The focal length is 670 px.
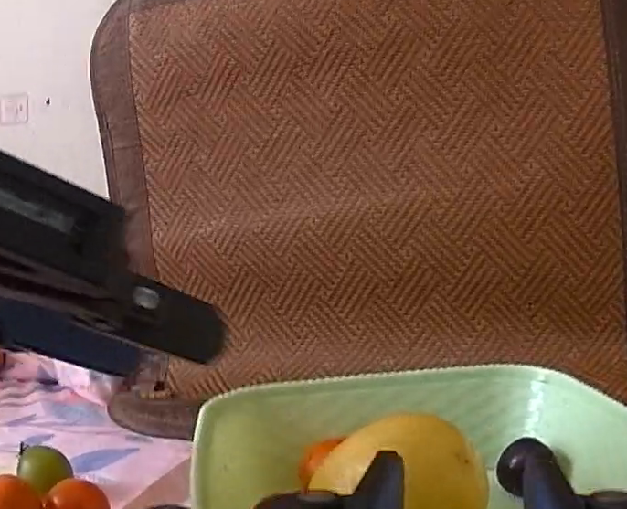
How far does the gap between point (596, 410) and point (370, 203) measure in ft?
0.68

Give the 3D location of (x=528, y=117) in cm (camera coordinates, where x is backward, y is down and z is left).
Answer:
(-39.6, -8.5, -12.8)

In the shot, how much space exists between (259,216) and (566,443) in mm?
255

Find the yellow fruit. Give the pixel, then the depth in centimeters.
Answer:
(431,497), 20.6 centimeters

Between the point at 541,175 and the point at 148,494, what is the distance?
0.934 ft

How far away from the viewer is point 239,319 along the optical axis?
1.554ft

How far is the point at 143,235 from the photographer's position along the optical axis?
493 mm

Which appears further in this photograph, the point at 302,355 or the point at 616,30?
the point at 302,355

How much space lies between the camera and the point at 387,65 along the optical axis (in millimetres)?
418

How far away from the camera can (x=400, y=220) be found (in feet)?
1.39

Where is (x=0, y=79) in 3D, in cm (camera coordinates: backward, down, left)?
(-52.5, -14.8, 27.1)

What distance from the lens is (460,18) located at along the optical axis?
1.307 ft

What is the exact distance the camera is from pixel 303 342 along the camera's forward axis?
459mm

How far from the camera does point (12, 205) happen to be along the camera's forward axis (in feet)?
0.41

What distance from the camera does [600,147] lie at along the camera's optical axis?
1.253 ft

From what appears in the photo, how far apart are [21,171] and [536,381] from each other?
26.1 cm

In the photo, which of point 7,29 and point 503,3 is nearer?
point 503,3

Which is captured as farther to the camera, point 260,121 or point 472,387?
point 260,121
